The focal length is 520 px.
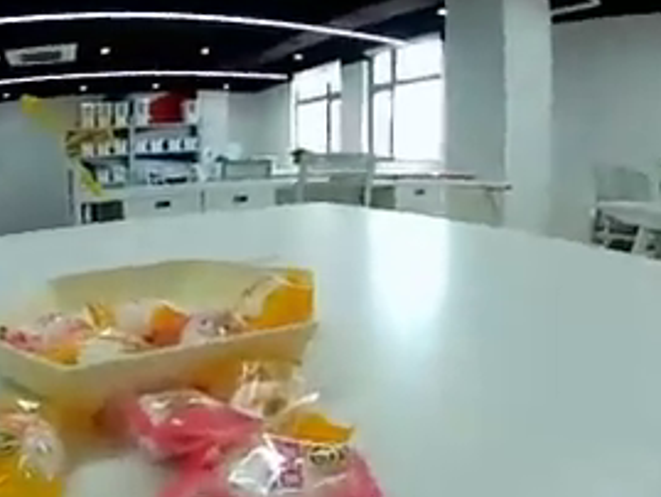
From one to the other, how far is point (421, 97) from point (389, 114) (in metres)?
0.39

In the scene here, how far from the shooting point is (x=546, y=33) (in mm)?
4055

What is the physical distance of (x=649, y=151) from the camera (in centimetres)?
398.7

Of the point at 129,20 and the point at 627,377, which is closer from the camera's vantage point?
the point at 627,377

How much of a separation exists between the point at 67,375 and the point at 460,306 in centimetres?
28.9

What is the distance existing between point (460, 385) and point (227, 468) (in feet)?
0.48

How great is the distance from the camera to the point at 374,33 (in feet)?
17.24

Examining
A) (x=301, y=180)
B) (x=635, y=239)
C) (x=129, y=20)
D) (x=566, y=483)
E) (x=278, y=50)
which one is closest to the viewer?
(x=566, y=483)

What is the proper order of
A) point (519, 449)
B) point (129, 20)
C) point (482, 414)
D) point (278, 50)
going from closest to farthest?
point (519, 449) < point (482, 414) < point (129, 20) < point (278, 50)

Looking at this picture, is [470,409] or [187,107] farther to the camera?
[187,107]

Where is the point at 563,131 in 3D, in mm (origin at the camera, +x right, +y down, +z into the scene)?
(2316, -1222, 4766)

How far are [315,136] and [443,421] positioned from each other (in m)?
5.51

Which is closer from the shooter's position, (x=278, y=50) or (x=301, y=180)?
(x=301, y=180)

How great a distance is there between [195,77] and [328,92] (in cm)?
157.2

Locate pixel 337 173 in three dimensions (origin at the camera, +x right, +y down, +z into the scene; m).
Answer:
(0.040, -0.420, 2.893)

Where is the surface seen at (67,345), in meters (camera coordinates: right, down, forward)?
(-0.126, 0.043, 0.223)

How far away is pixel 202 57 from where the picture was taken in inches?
226.16

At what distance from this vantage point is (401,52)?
208.45 inches

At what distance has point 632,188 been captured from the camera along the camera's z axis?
3.17 metres

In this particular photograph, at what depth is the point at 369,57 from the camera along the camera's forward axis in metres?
5.42

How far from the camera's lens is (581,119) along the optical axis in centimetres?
458.9

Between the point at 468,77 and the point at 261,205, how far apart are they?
246.1 cm

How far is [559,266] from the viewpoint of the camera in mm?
542
